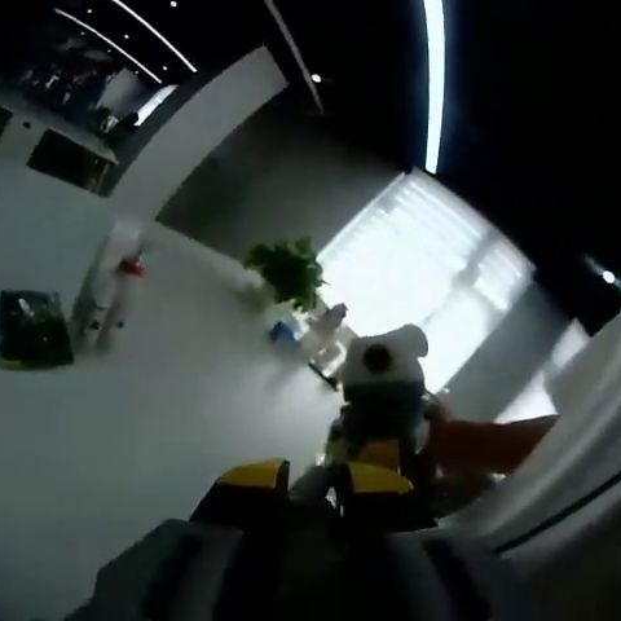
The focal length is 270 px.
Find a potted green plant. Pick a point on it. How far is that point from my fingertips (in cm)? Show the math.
Where the fingertips would meet: pixel (311, 443), depth ≈ 12.4 cm
Potted green plant: pixel (287, 265), depth ≈ 116.5 cm
Ahead = object depth - fingertip depth = 116.5 - 12.4 = 104.1 cm
Right of the fingertips ≈ -12.2 cm
Down from the fingertips ≈ -36.3 cm
Straight-line distance = √(ahead² + right² + down²) = √(104.1² + (-12.2)² + (-36.3)²) = 110.9 cm
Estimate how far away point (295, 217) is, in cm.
262.8
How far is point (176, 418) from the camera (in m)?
0.355
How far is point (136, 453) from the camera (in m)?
0.254
